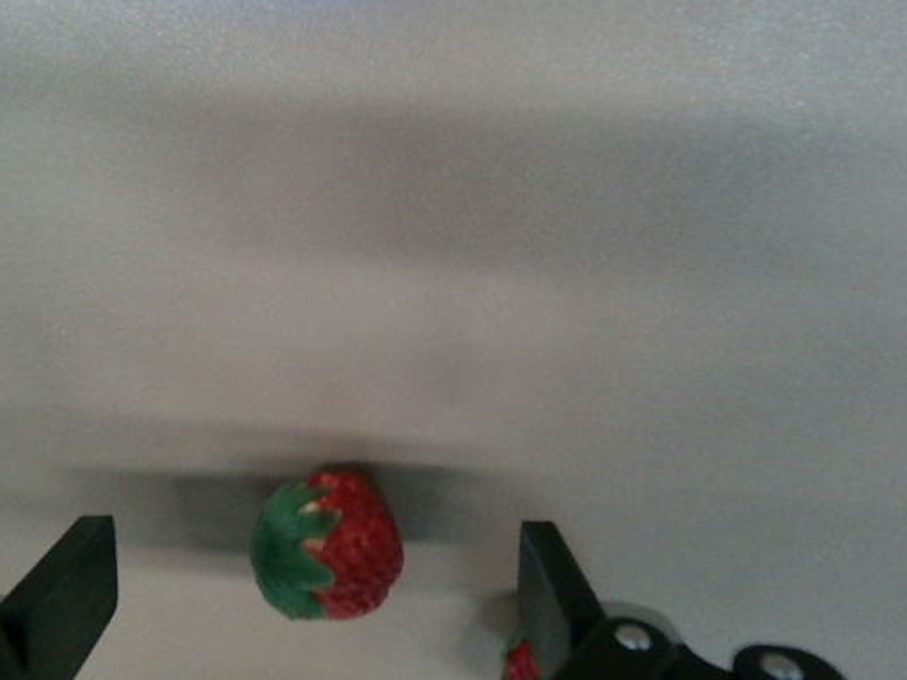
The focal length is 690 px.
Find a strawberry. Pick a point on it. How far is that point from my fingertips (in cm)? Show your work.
Where the fingertips would meet: pixel (324, 535), depth ≈ 16.4 cm
Strawberry: pixel (327, 558), depth ≈ 13.6 cm
Ahead = object depth - fingertip depth = 13.6 - 16.4 = -2.8 cm
Right of the fingertips ≈ 0.2 cm
Down from the fingertips ≈ -0.5 cm
Total distance = sqrt(ahead^2 + right^2 + down^2) = sqrt((-2.8)^2 + 0.2^2 + (-0.5)^2) = 2.9 cm
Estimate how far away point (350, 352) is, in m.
0.149
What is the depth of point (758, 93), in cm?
13.1
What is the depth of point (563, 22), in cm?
12.6
